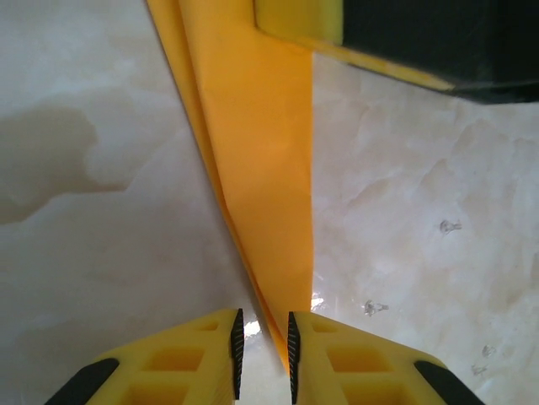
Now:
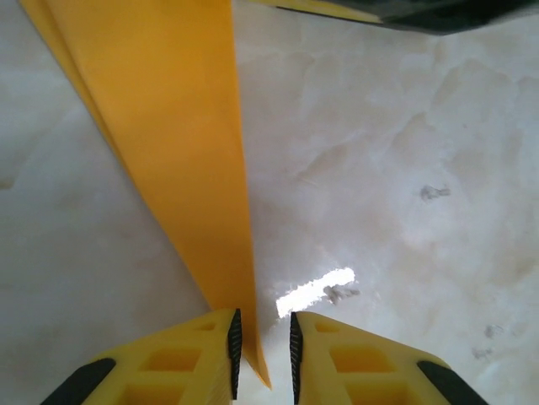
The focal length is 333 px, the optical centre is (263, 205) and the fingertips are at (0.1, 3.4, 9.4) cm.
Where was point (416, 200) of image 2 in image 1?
[436, 231]
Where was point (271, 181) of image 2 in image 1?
[329, 205]
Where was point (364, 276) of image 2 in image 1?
[392, 293]
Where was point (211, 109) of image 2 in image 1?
[290, 139]
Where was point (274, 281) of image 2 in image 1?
[324, 292]
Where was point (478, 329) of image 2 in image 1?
[477, 348]
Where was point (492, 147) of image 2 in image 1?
[494, 192]
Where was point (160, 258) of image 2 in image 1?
[231, 266]
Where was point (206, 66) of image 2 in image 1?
[289, 103]
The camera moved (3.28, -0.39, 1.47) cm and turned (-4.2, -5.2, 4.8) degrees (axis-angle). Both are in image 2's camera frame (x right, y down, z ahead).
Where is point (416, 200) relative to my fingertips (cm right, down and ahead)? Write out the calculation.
In image 1: (436, 231)
Lens distortion: small
Corrected for the turn = (436, 231) rotated by (4.2, 5.2, -4.8) degrees = (477, 191)
Shift in x = 477 - 416 = 61 px
Pixels from centre = 477 - 263 = 214 px
Depth = (focal length · move right - pixels from centre · move ahead) / shift = (333 · 3.28 - 214 · 1.47) / 61 = (1092.24 - 314.58) / 61 = 777.66 / 61 = 12.7 cm
Right of the camera = (x - centre x) · depth / focal length = (416 - 263) · 12.7 / 333 = 5.8 cm
Down from the camera = (y - centre y) · depth / focal length = (200 - 205) · 12.7 / 333 = -0.2 cm
Offset = (right, down, depth) - fingertips = (5.8, -0.2, 12.7) - (0.1, 3.4, 9.4) = (5.7, -3.6, 3.3) cm
Between the fingers? no
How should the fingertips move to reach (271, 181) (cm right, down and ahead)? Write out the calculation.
In image 1: (329, 205)
Lens distortion: small
Corrected for the turn = (329, 205) rotated by (4.2, 5.2, -4.8) degrees = (360, 173)
Shift in x = 360 - 271 = 89 px
Pixels from centre = 360 - 263 = 97 px
Depth = (focal length · move right - pixels from centre · move ahead) / shift = (333 · 3.28 - 97 · 1.47) / 89 = (1092.24 - 142.59) / 89 = 949.65 / 89 = 10.7 cm
Right of the camera = (x - centre x) · depth / focal length = (271 - 263) · 10.7 / 333 = 0.3 cm
Down from the camera = (y - centre y) · depth / focal length = (181 - 205) · 10.7 / 333 = -0.8 cm
Offset = (right, down, depth) - fingertips = (0.3, -0.8, 10.7) - (0.1, 3.4, 9.4) = (0.2, -4.2, 1.3) cm
Between the fingers? no
